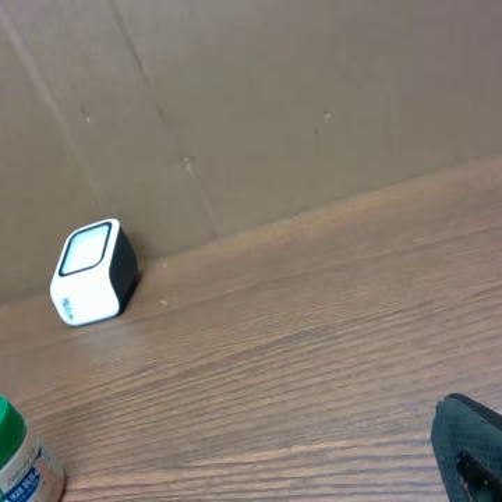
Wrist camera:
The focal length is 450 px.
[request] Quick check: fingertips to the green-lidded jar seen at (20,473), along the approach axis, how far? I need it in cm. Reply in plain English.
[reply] Only counting the approach direction, the green-lidded jar seen at (20,473) is forward of the fingertip plane by 15 cm.
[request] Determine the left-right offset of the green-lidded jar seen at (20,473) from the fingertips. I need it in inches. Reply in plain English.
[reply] The TCP must translate sideways to align with the green-lidded jar seen at (20,473), by 5 in to the left.
